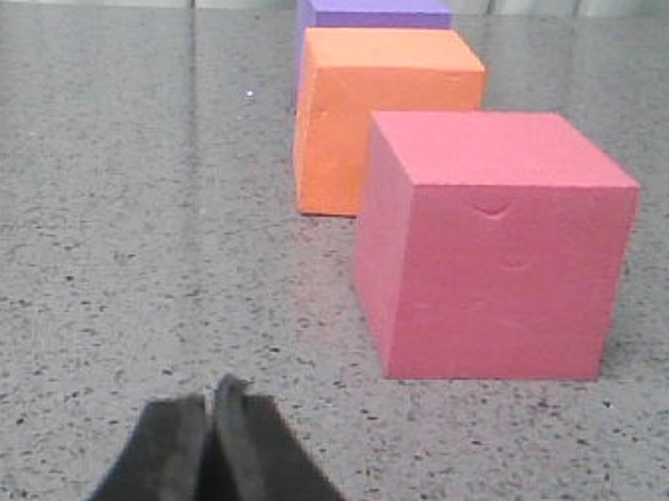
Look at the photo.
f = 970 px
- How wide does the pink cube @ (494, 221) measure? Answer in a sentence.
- The pink cube @ (494, 221) is approximately 8 cm in width.
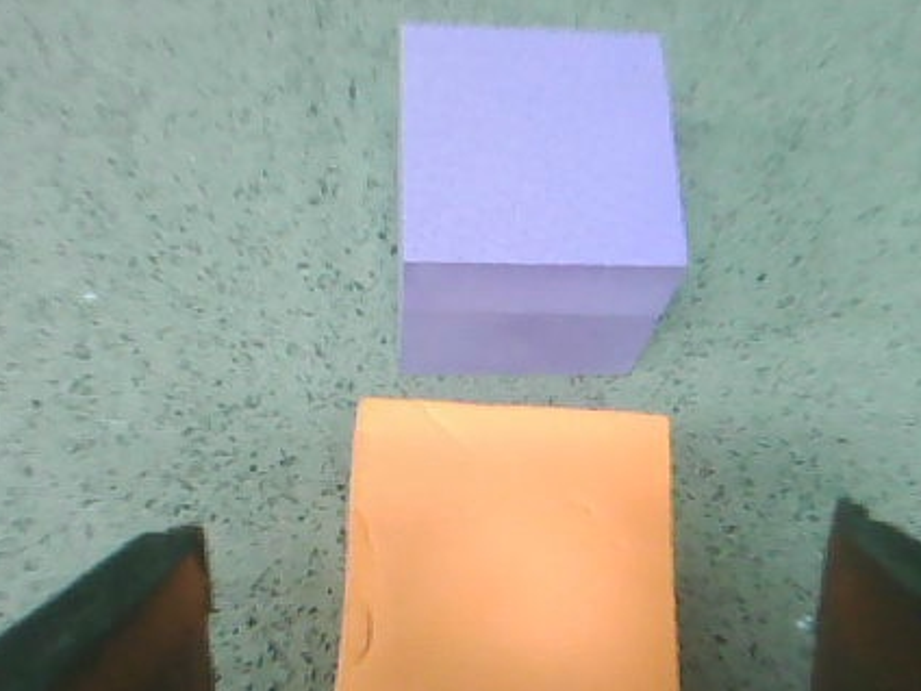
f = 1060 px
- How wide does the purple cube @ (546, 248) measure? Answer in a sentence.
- The purple cube @ (546, 248) is approximately 6 cm in width.
